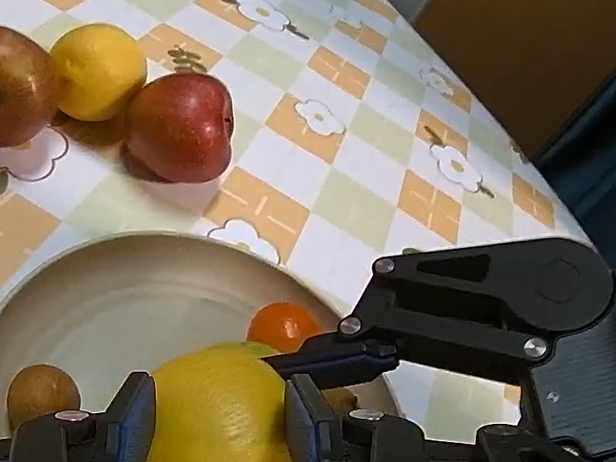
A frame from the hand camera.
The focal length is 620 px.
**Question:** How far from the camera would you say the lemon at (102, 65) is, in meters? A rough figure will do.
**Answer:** Around 0.32 m.

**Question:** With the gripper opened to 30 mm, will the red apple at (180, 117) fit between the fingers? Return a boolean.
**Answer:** False

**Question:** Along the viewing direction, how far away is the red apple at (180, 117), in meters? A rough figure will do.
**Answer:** Around 0.31 m.

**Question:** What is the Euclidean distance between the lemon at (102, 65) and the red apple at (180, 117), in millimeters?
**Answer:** Around 53 mm.

